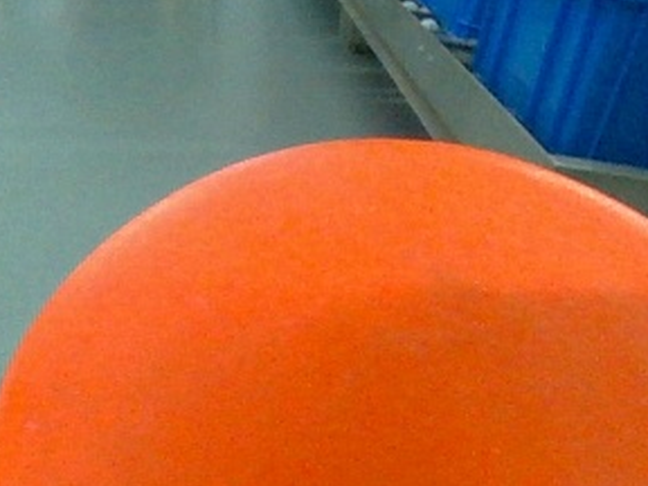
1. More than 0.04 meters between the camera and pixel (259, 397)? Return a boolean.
true
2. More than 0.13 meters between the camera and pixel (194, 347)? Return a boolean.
false
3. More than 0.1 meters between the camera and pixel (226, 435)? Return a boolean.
false
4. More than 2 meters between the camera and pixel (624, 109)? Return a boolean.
false
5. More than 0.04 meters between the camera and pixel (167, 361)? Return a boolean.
true
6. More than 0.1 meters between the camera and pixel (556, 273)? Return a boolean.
false
